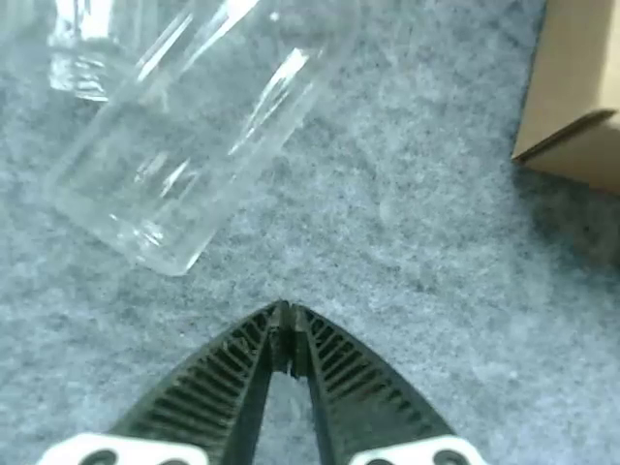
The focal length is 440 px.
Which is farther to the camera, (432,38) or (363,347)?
(432,38)

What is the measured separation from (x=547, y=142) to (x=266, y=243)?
87mm

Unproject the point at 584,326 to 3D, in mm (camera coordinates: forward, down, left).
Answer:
(140, 30, -84)

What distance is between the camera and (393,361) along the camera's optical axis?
5.31 inches

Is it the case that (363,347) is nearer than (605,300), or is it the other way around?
(363,347)

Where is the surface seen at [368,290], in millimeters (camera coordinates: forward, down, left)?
(137, 18, -15)

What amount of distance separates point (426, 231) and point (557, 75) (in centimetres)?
5.8

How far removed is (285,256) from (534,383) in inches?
3.43

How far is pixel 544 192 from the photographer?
5.68 inches

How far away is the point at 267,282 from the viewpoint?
0.135 metres

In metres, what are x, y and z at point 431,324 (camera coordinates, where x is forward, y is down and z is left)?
(0.137, 0.029, -0.035)

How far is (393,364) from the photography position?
135 mm

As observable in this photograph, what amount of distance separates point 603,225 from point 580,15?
65mm

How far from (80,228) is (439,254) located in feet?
0.366

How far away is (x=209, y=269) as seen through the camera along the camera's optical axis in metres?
0.135

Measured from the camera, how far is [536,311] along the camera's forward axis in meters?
0.139

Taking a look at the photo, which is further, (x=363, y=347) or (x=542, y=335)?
(x=542, y=335)

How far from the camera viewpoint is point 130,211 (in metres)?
0.136

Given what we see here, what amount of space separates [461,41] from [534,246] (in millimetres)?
73

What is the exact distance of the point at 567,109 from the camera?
115mm

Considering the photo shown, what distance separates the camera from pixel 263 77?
14.4cm
